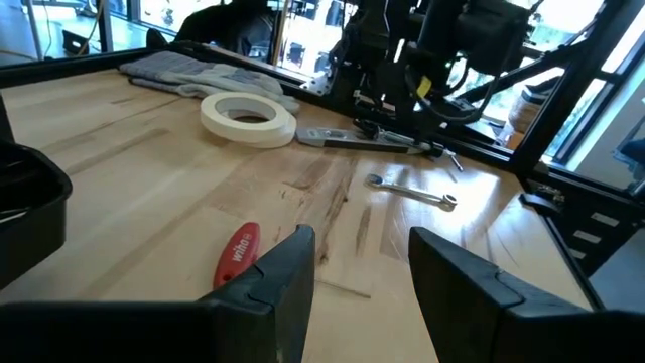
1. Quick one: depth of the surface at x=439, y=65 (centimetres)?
It's roughly 43.7 cm from the lens.
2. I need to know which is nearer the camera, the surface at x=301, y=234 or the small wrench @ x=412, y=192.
Closer: the surface at x=301, y=234
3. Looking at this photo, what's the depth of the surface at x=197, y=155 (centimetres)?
39.0 cm from the camera.
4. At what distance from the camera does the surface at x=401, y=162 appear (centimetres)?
Maybe 52.2 cm.
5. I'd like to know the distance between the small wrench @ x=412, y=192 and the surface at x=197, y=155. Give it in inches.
Just about 11.1 in.
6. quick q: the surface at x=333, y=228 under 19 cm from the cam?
No
